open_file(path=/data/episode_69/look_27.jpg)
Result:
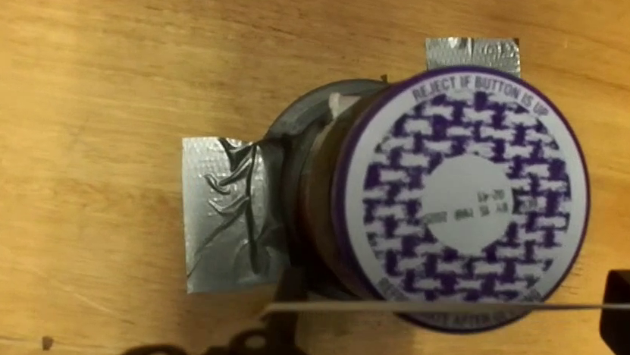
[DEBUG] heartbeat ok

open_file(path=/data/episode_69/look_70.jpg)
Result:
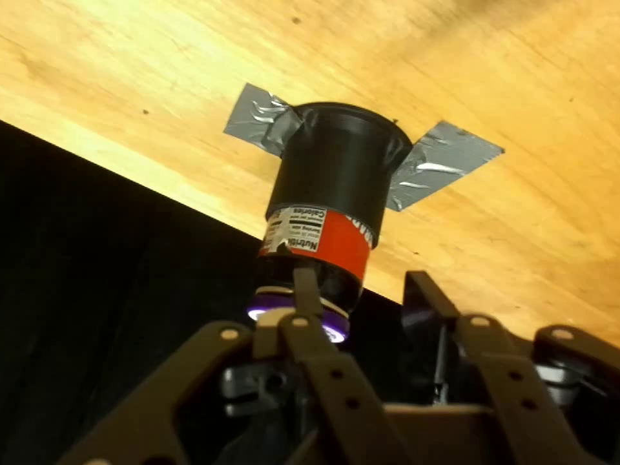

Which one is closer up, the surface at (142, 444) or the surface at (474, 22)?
surface at (142, 444)

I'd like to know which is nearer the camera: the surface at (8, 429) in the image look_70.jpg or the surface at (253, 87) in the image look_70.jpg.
surface at (253, 87) in the image look_70.jpg

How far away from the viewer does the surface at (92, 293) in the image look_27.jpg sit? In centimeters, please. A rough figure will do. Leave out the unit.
25

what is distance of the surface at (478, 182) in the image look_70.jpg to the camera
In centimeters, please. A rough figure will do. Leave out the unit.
35

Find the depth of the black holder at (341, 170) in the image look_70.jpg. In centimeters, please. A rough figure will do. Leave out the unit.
30

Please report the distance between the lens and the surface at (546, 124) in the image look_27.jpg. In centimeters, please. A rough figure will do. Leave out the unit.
13

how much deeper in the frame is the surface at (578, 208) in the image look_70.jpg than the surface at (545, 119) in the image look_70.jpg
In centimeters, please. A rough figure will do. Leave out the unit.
7

